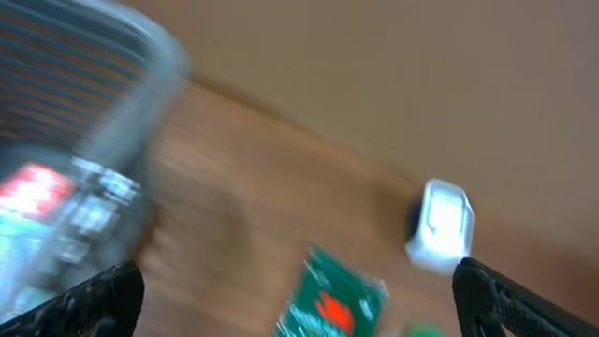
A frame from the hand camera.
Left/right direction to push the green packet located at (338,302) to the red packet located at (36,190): left.
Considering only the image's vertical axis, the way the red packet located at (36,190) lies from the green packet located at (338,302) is up.
